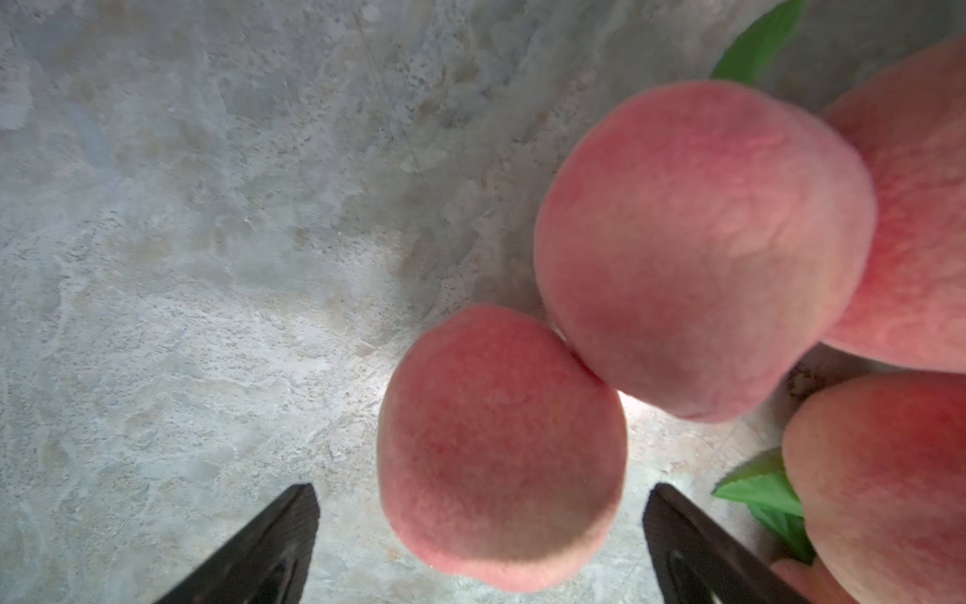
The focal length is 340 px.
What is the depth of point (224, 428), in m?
0.165
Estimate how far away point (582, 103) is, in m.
0.117
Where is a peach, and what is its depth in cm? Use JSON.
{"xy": [501, 451], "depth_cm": 8.4}
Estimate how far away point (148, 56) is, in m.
0.117
